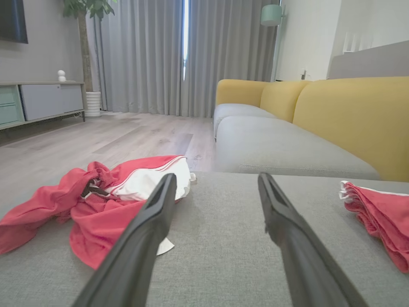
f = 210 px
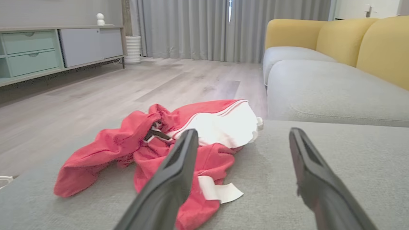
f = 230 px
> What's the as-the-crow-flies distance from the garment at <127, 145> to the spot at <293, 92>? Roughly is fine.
A straight line from the garment at <127, 145> to the spot at <293, 92> would be 67 centimeters long.
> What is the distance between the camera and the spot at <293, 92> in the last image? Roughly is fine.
Measured from the camera, the spot at <293, 92> in the last image is 81 centimeters away.
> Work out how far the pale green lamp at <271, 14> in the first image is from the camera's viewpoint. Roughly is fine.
As far as I can tell, the pale green lamp at <271, 14> in the first image is 284 centimeters from the camera.
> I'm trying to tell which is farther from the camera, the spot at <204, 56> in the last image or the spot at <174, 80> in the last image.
Of the two, the spot at <204, 56> in the last image and the spot at <174, 80> in the last image, the farther is the spot at <204, 56> in the last image.
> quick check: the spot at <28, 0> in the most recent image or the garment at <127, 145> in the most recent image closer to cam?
Comparing the spot at <28, 0> in the most recent image with the garment at <127, 145> in the most recent image, the nearer to the camera is the garment at <127, 145> in the most recent image.
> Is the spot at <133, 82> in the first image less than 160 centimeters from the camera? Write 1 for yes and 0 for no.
0
